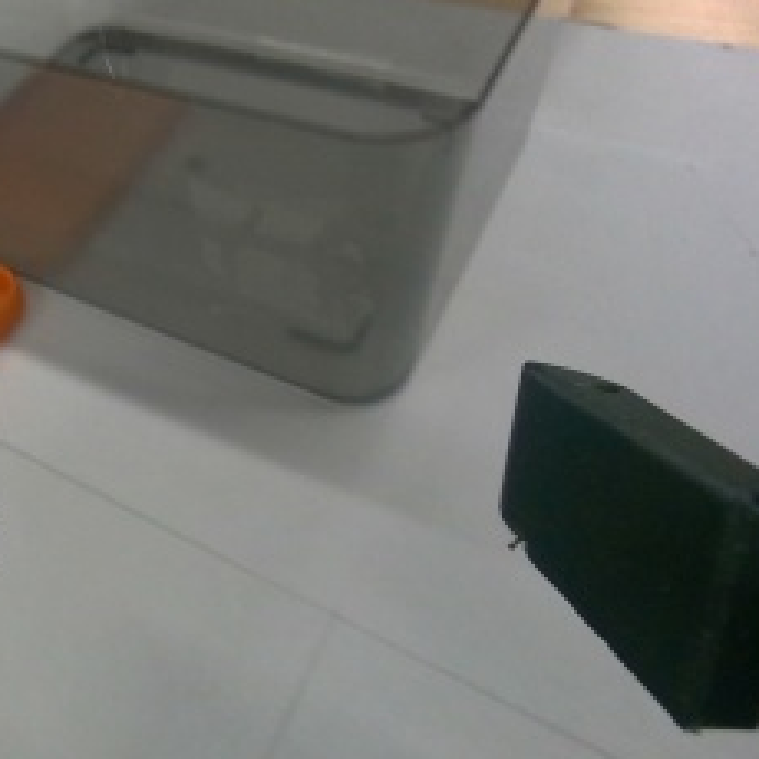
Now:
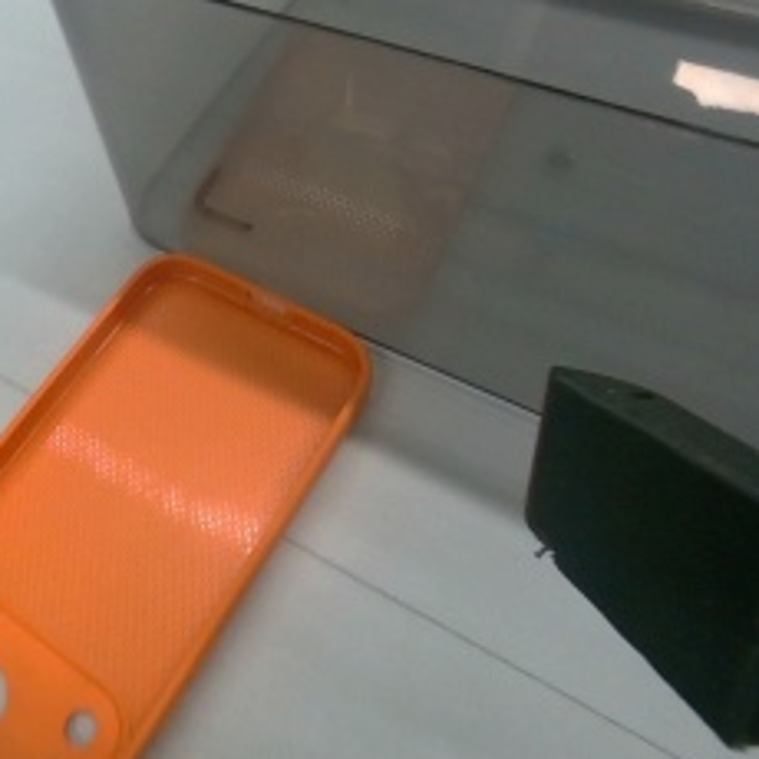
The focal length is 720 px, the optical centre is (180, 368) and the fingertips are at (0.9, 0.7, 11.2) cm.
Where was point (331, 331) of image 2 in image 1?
[0, 273]
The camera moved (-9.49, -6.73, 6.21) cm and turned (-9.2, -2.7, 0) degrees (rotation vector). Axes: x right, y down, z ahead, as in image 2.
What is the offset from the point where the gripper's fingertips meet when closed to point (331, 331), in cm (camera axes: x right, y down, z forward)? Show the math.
Same point in image 1: (0, 273)
Lens distortion: small
Corrected for the turn = (0, 273) rotated by (9.2, 2.7, 0) degrees = (30, 153)
Disparity in x = 30 - 331 = -301 px
Pixels from centre = 30 - 180 = -150 px
Depth = (focal length × move right - pixels from centre × move ahead) / disparity = (720 × (-9.49) - (-150) × 6.21) / (-301) = (-6832.8 - (-931.5)) / (-301) = -5901.3 / (-301) = 19.6 cm
Right of the camera = (x - centre x) × depth / focal length = (331 - 180) × 19.6 / 720 = 4.1 cm
Down from the camera = (y - centre y) × depth / focal length = (331 - 368) × 19.6 / 720 = -1.0 cm
Offset = (right, down, depth) - fingertips = (4.1, -1.0, 19.6) - (0.9, 0.7, 11.2) = (3.2, -1.7, 8.4) cm
Between the fingers? no
